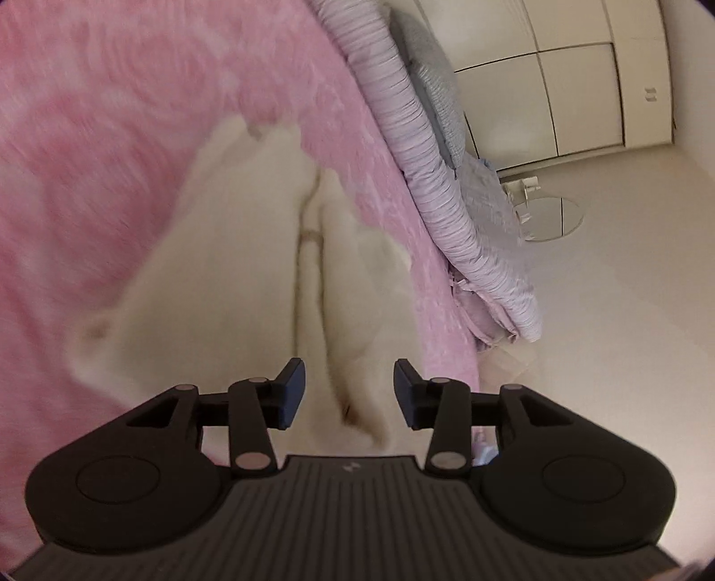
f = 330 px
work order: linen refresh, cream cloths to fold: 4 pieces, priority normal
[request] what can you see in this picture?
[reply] a crumpled cream cloth on a pink textured cover, a grey cushion, pale cabinets, a pale floor and a black gripper.
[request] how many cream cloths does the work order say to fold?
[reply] 4 pieces
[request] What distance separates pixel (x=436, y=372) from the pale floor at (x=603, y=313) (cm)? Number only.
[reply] 127
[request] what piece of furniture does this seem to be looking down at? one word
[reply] bed
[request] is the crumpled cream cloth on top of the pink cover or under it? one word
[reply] on
